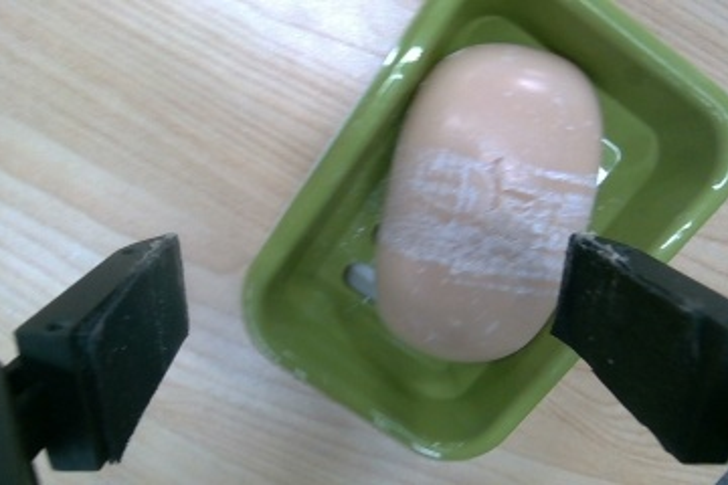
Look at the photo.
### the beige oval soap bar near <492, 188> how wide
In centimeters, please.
5.0 cm

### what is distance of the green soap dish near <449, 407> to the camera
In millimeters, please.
138 mm

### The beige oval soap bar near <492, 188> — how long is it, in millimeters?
85 mm

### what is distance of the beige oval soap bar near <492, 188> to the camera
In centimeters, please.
10.9 cm

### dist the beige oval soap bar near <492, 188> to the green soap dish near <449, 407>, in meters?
0.071 m

